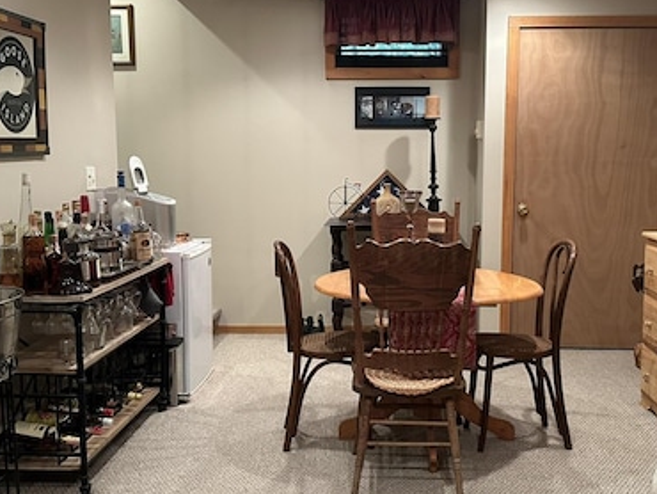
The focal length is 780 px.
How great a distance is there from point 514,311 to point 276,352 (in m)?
1.58

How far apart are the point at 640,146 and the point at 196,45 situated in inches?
119

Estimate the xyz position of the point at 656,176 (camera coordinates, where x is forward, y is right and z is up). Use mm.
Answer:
(4861, 2079, 445)

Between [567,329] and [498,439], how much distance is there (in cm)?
183

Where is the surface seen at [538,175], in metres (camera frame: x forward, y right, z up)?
(4.91, 1.34, 0.46)

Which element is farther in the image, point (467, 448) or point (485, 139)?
point (485, 139)

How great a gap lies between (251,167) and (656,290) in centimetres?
289

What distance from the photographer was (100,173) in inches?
169

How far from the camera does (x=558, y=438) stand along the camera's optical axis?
3.44 m

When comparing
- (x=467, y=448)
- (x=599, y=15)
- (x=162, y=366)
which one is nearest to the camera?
(x=467, y=448)

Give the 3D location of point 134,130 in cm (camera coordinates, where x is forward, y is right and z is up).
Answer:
(555, -135, 81)

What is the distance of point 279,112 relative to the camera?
5.45 metres

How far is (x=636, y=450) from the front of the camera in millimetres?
3305

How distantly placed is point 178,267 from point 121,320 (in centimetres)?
52

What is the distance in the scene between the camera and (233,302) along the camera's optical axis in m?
5.63

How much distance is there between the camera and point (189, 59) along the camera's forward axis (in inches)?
214

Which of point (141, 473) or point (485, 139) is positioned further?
point (485, 139)

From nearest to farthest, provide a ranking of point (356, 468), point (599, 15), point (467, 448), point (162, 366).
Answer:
point (356, 468)
point (467, 448)
point (162, 366)
point (599, 15)

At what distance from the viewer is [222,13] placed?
212 inches

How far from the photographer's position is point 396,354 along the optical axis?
2807mm

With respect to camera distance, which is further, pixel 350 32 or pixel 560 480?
pixel 350 32

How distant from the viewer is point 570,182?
4.90 metres

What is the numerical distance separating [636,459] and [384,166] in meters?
2.81
